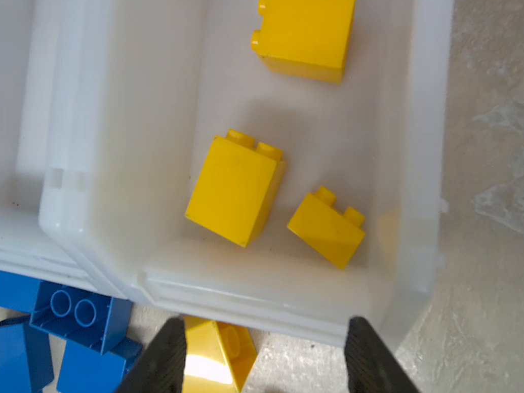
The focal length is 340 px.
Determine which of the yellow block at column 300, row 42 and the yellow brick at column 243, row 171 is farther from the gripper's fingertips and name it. the yellow block
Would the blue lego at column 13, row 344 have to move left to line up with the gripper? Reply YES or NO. NO
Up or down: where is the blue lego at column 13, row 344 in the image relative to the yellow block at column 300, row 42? down
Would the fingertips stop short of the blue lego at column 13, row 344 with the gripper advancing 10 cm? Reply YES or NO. NO
